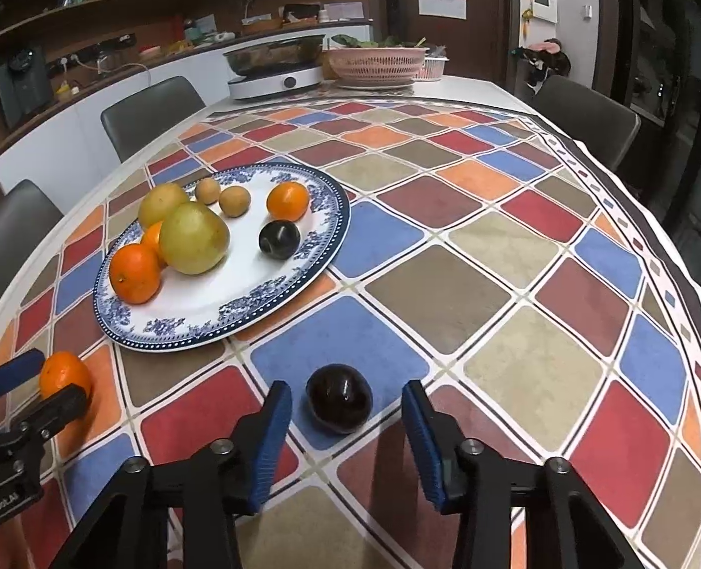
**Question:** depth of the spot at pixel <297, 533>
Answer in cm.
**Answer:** 9.2

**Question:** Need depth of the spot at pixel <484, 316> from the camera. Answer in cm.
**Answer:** 16.3

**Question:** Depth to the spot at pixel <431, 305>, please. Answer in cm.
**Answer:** 17.0

